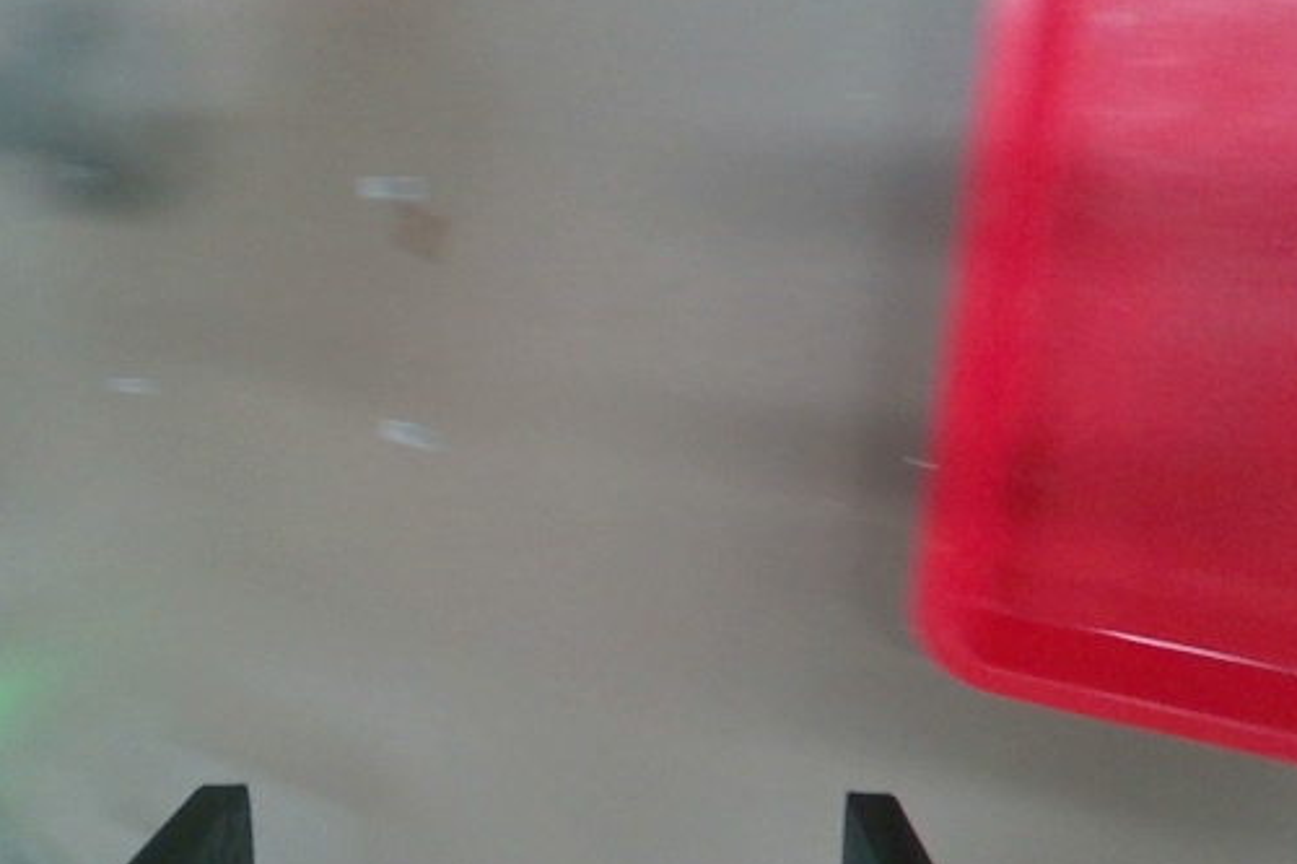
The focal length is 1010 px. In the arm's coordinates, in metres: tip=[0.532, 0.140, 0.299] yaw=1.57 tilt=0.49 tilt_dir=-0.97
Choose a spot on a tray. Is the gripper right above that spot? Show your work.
Tray: at (1202, 341)
Spot straight below the gripper: (882, 336)
Gap right in the picture ~ 0.117 m
Gap up in the picture ~ 0.011 m
Picture right, in the arm's axes = (cos(yaw), sin(yaw)) = (cos(1.57), sin(1.57)) = (0.001, 1.000)
Picture up, in the arm's axes = (-sin(yaw), cos(yaw)) = (-1.000, 0.001)
Move = gap right * picture right + gap up * picture up = 0.117 * (0.001, 1.000) + 0.011 * (-1.000, 0.001) = (-0.011, 0.117) m
Goal = tip + move = (0.532, 0.140) + (-0.011, 0.117) = (0.521, 0.257) m
Distance to move = sqrt((-0.011)**2 + 0.117**2) = 0.118 m
Lined up (within 0.02 m)? 0.118 >= 0.02, so no
